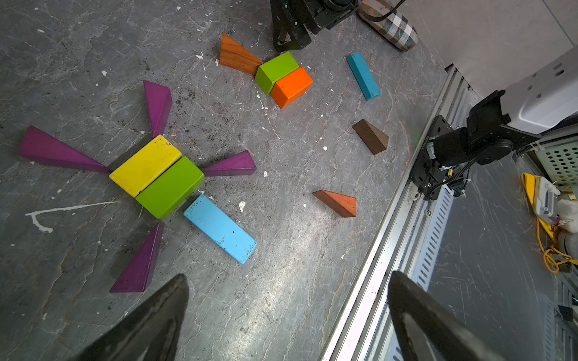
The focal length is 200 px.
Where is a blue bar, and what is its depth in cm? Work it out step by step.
Location: (220, 228)
Edges: (192, 203), (250, 255)
Size in pixels = sqrt((250 - 192)^2 + (255 - 203)^2) = 78 px
Actual size ≈ 8.6 cm
Depth = focal length * actual size / size in pixels = 200 * 8.6 / 78 = 22.1 cm
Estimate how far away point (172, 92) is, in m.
0.26
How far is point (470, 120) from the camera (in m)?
0.35
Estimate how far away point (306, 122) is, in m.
0.33
